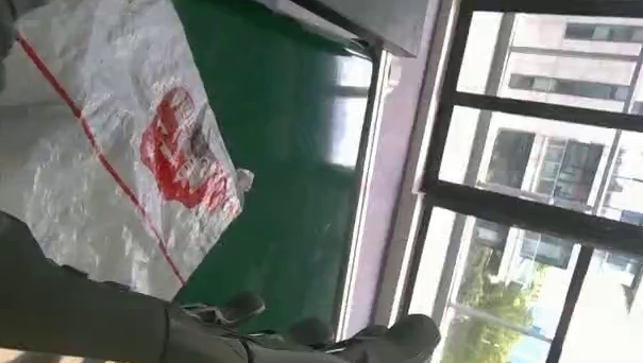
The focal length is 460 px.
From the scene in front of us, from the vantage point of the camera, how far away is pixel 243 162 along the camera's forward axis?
555 mm

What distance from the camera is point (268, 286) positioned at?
63.0 cm

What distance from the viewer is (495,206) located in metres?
2.487

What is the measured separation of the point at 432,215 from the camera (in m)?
2.670
